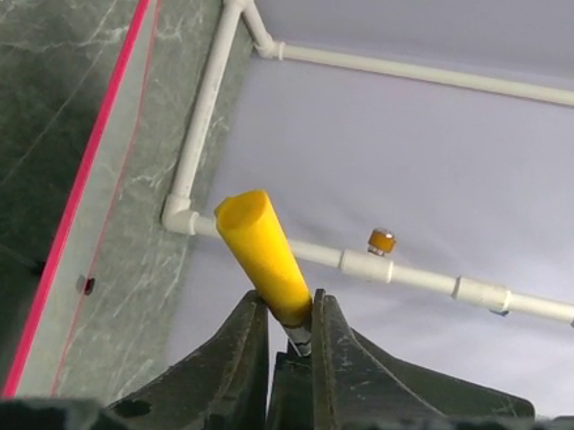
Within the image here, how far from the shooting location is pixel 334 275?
3.045ft

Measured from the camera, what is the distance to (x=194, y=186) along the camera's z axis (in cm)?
88.9

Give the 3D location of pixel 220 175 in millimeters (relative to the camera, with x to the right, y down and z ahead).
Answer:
(-117, -69, 1014)

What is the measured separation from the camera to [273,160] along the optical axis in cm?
100.6

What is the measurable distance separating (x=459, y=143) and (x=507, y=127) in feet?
0.284

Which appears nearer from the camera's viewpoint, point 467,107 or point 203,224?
point 203,224

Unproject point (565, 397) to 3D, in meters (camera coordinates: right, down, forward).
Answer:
(0.427, 0.280, 0.831)

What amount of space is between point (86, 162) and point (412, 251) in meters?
0.679

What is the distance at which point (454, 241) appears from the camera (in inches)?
36.11

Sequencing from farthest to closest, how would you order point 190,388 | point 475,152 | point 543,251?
point 475,152 → point 543,251 → point 190,388

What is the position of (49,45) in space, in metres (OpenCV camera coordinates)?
(-0.215, -0.154, 0.527)

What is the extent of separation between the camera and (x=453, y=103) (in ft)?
3.209

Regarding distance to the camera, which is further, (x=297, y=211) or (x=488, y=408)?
(x=297, y=211)

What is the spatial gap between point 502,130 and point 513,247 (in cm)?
20.5

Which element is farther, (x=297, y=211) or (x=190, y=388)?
(x=297, y=211)

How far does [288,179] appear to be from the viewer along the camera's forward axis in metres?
0.993

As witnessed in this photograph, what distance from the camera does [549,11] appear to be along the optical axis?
0.784 meters

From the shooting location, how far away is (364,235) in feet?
3.095

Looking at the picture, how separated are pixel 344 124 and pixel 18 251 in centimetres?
61.4

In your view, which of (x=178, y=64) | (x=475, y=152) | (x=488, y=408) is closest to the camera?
(x=488, y=408)

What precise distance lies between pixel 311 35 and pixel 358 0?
0.467 feet

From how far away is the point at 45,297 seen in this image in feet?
1.006

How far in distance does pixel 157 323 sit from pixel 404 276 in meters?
0.380
